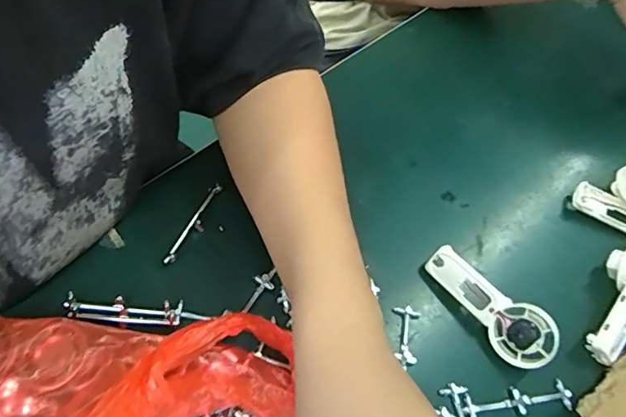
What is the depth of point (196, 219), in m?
0.371
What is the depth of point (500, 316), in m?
0.340
